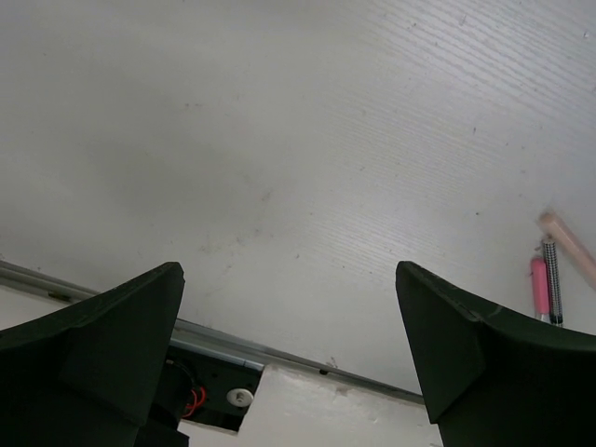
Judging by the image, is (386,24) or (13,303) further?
(13,303)

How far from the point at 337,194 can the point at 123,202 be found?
0.19 meters

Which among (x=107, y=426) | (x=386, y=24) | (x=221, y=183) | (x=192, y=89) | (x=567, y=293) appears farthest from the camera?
(x=567, y=293)

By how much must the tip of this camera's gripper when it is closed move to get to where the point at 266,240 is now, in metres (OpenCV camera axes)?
(-0.025, -0.005, 0.186)

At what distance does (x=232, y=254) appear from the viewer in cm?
34.3

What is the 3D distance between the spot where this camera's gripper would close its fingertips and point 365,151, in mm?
178

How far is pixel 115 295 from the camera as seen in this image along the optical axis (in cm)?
10.4

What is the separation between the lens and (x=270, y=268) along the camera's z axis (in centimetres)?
34.8

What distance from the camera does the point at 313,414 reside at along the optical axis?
42.8 cm

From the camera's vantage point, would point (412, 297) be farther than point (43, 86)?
No

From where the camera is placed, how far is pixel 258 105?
0.935 ft

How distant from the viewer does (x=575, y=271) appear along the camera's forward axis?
339 millimetres

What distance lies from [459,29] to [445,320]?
0.24 metres

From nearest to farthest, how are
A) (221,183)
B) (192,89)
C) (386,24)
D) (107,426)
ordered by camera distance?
1. (107,426)
2. (386,24)
3. (192,89)
4. (221,183)

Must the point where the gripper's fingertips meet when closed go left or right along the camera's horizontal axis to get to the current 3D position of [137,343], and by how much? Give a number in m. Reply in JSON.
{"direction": "left", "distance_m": 0.044}

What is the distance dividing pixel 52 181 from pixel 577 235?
1.540 feet

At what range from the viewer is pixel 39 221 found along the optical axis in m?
0.33

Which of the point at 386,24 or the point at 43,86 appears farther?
the point at 43,86

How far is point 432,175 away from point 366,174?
55 millimetres

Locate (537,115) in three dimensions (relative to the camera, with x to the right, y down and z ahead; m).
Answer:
(0.185, -0.089, 0.281)

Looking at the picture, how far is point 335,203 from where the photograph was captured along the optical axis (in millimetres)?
318

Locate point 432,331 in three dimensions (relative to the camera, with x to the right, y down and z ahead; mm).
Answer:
(40, 31, 110)

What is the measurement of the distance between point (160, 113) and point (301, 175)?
12.3 centimetres

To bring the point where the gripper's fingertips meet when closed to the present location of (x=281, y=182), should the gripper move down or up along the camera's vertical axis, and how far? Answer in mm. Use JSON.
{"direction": "up", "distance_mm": 55}

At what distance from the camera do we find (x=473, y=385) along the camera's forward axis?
3.33 inches

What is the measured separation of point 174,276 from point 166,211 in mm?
199

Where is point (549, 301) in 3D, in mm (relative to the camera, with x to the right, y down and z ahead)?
(241, 70, 349)
